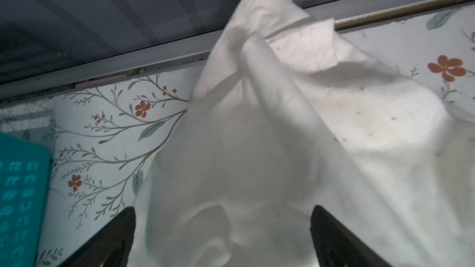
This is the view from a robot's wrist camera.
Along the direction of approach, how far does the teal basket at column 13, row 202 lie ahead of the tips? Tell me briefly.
3.9 cm ahead.
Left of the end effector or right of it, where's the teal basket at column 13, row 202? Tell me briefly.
For the teal basket at column 13, row 202, it's left.
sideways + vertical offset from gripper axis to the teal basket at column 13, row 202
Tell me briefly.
Shift 16.7 cm to the left and 3.5 cm down.
